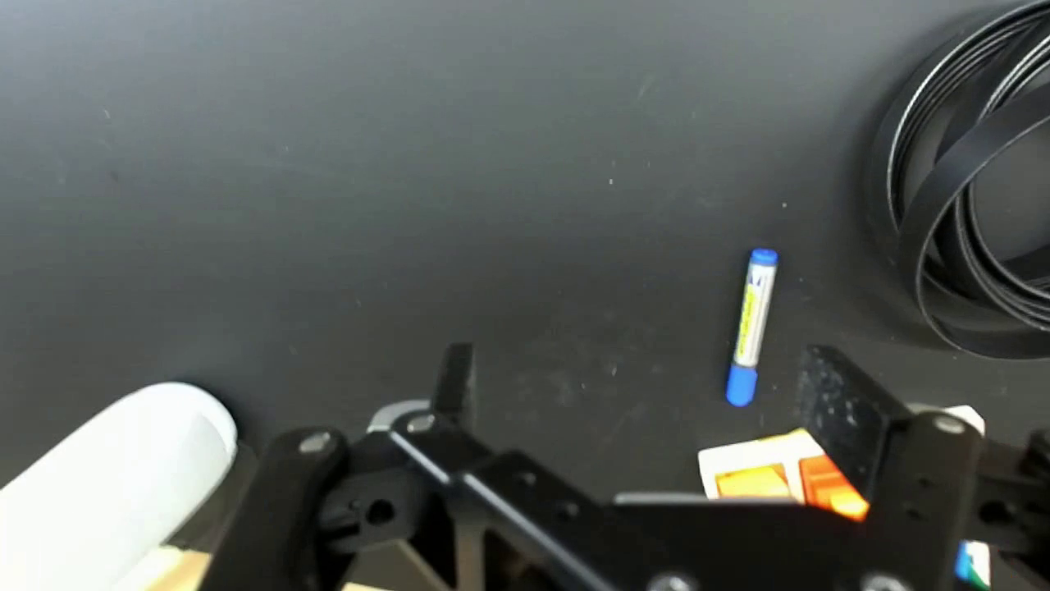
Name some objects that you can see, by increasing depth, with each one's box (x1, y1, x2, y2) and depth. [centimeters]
1. black coiled strap: [867, 0, 1050, 359]; 37.2 cm
2. white cylindrical object: [0, 383, 237, 591]; 44.5 cm
3. blue and white marker: [726, 249, 778, 407]; 46.9 cm

